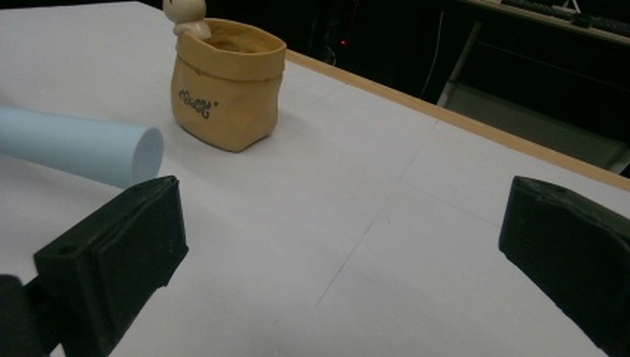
### How far does the camera sit from the spot at (x=271, y=258) (centimeters)?
From where the picture was taken, the spot at (x=271, y=258) is about 18 centimetres away.

### Check the photo: how much farther is the spot at (x=388, y=66) than the spot at (x=223, y=63) (centimeters)?
The spot at (x=388, y=66) is farther from the camera than the spot at (x=223, y=63) by 143 centimetres.

### Say how far the spot at (x=303, y=186) is from the spot at (x=388, y=66). (in centimeters)
The vector from the spot at (x=303, y=186) to the spot at (x=388, y=66) has a length of 157 centimetres.

